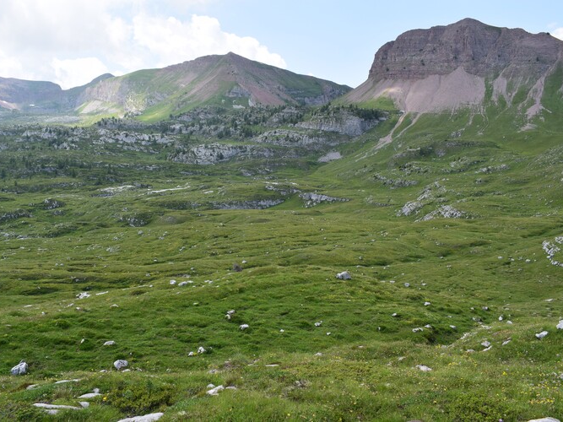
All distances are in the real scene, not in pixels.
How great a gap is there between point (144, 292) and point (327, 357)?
32.8 meters

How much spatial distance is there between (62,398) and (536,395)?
20.8 m

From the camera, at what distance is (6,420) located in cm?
1401

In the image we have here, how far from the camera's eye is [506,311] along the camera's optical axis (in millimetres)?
42206

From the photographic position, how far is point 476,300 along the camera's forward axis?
47.4 m

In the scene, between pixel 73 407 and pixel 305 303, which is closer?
pixel 73 407

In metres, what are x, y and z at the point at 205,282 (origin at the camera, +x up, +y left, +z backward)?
(-10.01, 10.59, -48.43)

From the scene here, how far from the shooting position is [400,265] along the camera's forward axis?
69293mm

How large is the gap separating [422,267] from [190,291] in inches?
1821

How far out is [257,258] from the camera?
7859 cm

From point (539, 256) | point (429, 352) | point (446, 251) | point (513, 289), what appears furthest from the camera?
point (446, 251)

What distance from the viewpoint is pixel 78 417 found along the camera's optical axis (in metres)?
14.4

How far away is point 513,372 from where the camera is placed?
1800cm

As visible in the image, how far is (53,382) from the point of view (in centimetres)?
1886

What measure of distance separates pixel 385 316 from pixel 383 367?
50.1ft

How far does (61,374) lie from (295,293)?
24.6 metres

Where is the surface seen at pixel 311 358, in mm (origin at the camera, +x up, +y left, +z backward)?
(-10079, -2069, -23708)

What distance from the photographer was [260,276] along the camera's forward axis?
47.1 metres

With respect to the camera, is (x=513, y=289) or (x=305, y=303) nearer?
(x=305, y=303)

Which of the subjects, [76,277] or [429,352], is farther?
[76,277]

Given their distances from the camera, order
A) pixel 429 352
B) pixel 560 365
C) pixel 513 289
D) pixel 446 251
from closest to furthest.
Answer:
pixel 560 365, pixel 429 352, pixel 513 289, pixel 446 251

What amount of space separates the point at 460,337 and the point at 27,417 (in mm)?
32452

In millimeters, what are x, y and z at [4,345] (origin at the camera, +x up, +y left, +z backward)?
(-10776, 22073, -27661)
